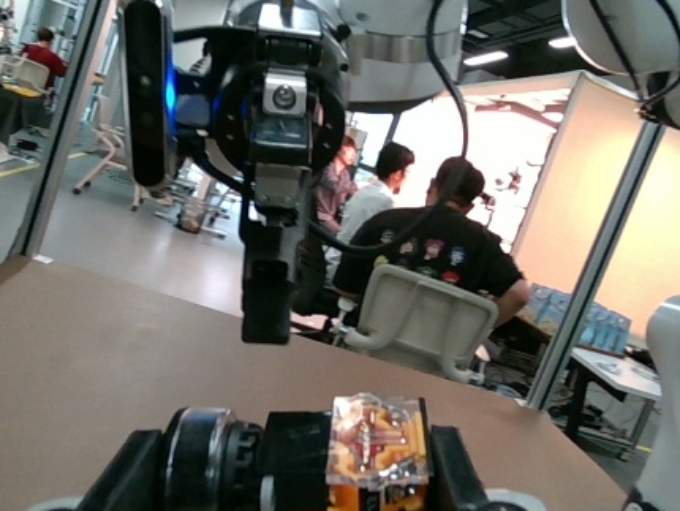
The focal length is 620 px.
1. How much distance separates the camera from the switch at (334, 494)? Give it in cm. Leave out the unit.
13.7
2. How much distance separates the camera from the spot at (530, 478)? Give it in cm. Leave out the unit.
110.1
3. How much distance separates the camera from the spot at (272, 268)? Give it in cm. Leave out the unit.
31.5
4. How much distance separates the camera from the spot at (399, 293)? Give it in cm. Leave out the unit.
183.4
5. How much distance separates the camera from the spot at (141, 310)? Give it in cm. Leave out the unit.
122.8
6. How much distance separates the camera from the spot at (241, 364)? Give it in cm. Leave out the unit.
114.3
